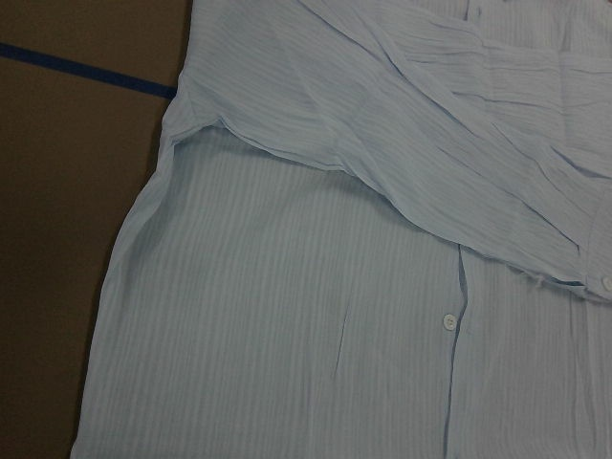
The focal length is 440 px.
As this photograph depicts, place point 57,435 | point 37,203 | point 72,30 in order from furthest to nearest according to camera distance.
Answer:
point 72,30 → point 37,203 → point 57,435

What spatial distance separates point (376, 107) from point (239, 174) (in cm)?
13.2

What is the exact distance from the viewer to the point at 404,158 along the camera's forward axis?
370 millimetres

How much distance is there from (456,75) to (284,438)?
34.1 cm

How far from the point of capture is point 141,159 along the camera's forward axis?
0.312 metres

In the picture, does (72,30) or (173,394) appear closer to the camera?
(173,394)

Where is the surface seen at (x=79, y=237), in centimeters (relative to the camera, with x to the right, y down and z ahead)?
(-14.8, 0.4, 29.0)

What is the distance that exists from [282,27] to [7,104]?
21.1cm

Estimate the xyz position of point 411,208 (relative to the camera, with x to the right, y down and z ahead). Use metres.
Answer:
(0.086, -0.019, 0.363)

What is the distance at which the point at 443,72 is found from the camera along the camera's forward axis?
15.96 inches

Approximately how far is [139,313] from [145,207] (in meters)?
0.070

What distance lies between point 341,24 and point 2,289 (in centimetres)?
32.5

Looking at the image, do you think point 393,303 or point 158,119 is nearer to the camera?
point 158,119

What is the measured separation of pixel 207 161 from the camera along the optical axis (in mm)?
326

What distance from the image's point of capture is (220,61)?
34.1 centimetres

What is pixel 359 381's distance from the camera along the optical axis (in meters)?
0.324

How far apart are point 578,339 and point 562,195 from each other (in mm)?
132

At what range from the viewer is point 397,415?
1.073 ft

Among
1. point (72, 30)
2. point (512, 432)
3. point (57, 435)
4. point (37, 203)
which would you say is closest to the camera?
point (57, 435)

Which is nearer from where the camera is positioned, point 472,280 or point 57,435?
point 57,435

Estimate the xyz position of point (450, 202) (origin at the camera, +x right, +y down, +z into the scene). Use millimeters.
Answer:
(122, -25, 377)

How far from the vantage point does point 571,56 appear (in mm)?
462

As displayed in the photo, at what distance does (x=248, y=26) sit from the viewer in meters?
0.358
